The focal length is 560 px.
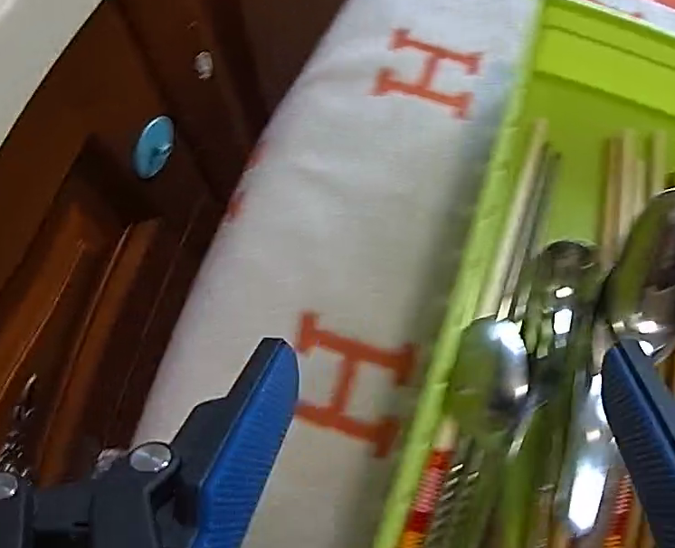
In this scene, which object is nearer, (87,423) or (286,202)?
(286,202)

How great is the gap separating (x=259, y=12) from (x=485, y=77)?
227mm

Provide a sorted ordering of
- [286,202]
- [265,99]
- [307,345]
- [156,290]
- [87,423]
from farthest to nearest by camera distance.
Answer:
[265,99], [156,290], [87,423], [286,202], [307,345]

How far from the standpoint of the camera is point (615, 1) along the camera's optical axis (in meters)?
0.26

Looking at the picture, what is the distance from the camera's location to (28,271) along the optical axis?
0.27 meters

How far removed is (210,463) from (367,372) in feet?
0.42

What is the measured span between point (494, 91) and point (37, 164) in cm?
22.4

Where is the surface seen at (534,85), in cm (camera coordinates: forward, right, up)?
(24.4, 9.3, 9.1)

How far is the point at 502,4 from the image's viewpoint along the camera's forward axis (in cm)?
26.5

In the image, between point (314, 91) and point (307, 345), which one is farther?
point (314, 91)

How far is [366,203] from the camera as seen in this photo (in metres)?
0.23

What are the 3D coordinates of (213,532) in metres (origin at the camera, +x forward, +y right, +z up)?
(0.077, -0.020, -0.039)

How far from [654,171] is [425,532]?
0.18 meters

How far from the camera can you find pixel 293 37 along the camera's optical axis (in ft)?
1.56

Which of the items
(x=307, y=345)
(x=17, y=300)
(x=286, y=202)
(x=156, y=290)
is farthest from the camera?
(x=156, y=290)

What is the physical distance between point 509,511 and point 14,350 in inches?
9.92

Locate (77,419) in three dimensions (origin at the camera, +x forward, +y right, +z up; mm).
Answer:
(334, -175, -98)

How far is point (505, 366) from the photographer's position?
192 mm

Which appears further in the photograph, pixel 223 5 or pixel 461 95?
pixel 223 5

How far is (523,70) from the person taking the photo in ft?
0.64

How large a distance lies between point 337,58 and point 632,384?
8.51 inches

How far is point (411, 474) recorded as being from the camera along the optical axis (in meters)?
0.15

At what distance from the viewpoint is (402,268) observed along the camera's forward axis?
222mm
